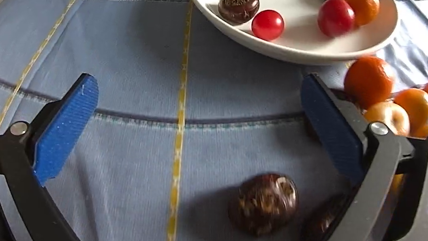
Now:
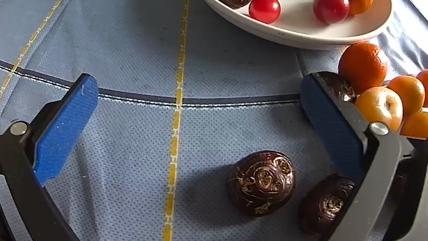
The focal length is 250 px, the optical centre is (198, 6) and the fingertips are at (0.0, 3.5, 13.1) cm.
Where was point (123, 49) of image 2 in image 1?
[124, 69]
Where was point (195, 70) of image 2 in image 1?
[198, 90]
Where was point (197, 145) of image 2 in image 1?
[200, 166]
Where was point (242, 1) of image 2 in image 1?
[244, 17]
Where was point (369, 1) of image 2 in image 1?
[374, 11]
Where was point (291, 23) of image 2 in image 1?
[295, 39]
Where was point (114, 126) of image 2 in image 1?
[117, 148]
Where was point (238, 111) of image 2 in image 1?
[241, 131]
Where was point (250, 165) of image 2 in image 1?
[252, 187]
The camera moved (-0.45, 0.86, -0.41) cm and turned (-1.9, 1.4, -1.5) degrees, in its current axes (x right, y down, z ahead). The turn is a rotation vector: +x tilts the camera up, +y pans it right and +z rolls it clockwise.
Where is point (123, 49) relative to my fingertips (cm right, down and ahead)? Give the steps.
Match in image 1: (124, 69)
Lens distortion: too large to triangulate
Depth ≈ 21.7 cm
Right of the camera ≈ -6.8 cm
Down from the camera ≈ 3.9 cm
Offset = (right, down, depth) - fingertips = (-6.8, 3.9, 21.7) - (0.0, 3.5, 13.1) = (-6.8, 0.4, 8.6) cm
Would the fingertips close on that exact spot? no
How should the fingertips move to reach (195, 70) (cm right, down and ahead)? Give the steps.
Match in image 1: (198, 90)
Lens distortion: too large to triangulate
Depth ≈ 20.1 cm
Right of the camera ≈ -0.2 cm
Down from the camera ≈ 5.3 cm
Offset = (right, down, depth) - fingertips = (-0.2, 5.3, 20.1) - (0.0, 3.5, 13.1) = (-0.2, 1.8, 7.0) cm
Would the fingertips close on that exact spot? no
